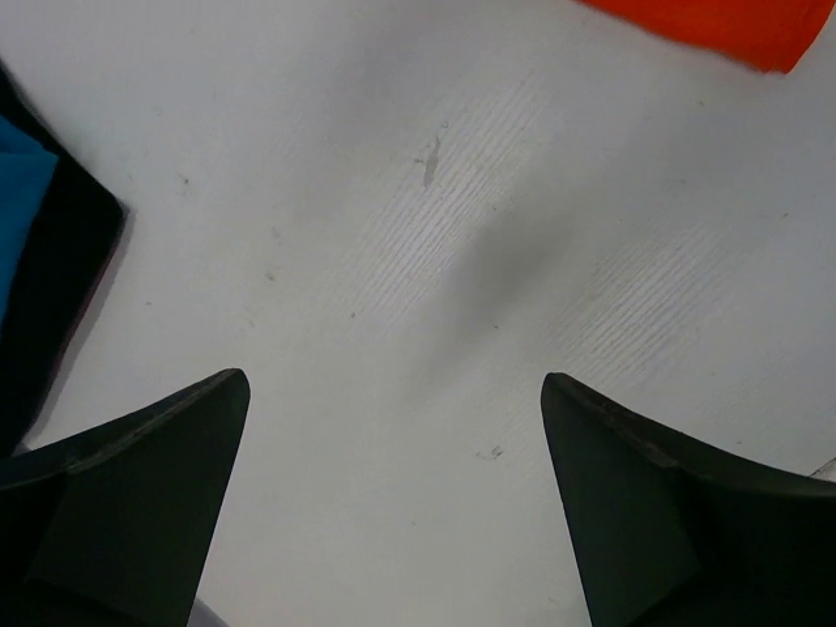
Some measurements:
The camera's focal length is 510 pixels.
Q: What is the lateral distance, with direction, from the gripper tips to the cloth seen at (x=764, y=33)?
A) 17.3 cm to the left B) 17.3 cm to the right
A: B
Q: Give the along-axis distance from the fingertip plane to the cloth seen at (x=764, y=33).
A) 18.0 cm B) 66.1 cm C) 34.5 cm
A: A
